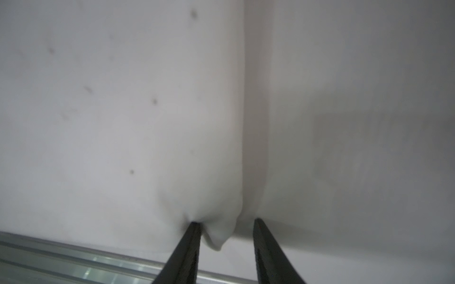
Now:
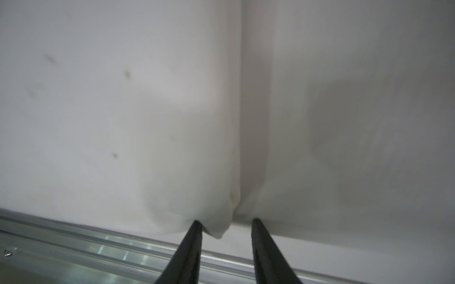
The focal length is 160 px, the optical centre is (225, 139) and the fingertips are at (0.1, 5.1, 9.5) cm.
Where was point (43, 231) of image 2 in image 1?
[29, 254]
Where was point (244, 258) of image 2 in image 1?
[242, 278]
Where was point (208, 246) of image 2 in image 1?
[204, 265]
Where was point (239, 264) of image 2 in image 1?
[235, 281]
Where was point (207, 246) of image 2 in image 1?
[203, 265]
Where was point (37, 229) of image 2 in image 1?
[24, 252]
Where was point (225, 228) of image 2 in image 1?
[225, 238]
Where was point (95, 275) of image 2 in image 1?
out of view
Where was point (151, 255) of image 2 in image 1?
[142, 278]
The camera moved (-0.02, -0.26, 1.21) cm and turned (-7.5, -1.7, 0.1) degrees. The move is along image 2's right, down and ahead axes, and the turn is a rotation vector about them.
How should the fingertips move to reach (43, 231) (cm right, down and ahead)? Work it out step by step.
Match in image 1: (29, 254)
Lens distortion: small, but non-square pixels can throw off triangulation
Depth by eye ≈ 15.8 cm
Right of the camera ≈ -18.0 cm
Down from the camera ≈ 8.5 cm
Offset = (right, down, depth) - fingertips = (-18.0, 8.5, 15.8) - (0.1, 5.1, 9.5) = (-18.1, 3.4, 6.3) cm
Between the fingers? no
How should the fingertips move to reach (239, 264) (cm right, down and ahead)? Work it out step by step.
Match in image 1: (235, 281)
Lens distortion: small
Without the rotation = (235, 281) rotated by (7.5, 1.7, -0.1) degrees = (239, 248)
Shift in y = 248 - 264 = -16 px
Pixels from centre = 248 - 139 = 109 px
Depth = (focal length * move down - pixels from centre * move ahead) / shift = (160 * (-0.26) - 109 * 1.21) / (-16) = (-41.6 - 131.89) / (-16) = -173.49 / (-16) = 10.8 cm
Right of the camera ≈ 1.0 cm
Down from the camera ≈ 7.8 cm
Offset = (right, down, depth) - fingertips = (1.0, 7.8, 10.8) - (0.1, 5.1, 9.5) = (0.9, 2.7, 1.3) cm
Between the fingers? no
